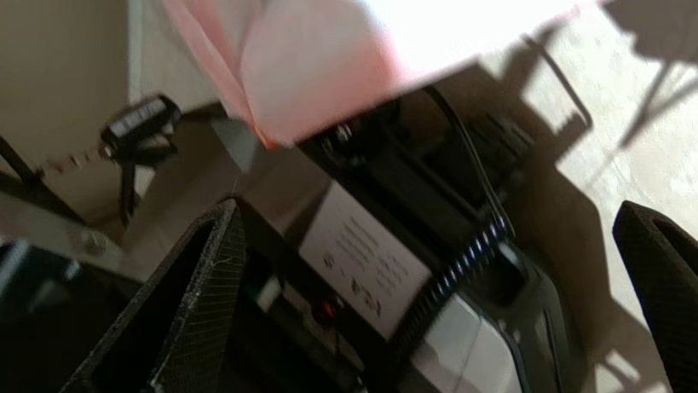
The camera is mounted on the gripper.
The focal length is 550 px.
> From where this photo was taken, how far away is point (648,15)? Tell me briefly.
Looks like 17.6 inches.
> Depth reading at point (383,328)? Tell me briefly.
That's 16.0 inches.
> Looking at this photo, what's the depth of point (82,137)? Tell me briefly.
Around 39.3 inches.
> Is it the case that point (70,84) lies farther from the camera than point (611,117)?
Yes
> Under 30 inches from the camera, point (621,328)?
Yes
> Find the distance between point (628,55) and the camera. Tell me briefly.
The depth is 18.5 inches.
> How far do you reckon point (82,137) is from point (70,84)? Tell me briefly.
Roughly 4.8 inches.
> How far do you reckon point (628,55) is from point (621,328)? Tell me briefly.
I get 11.3 inches.
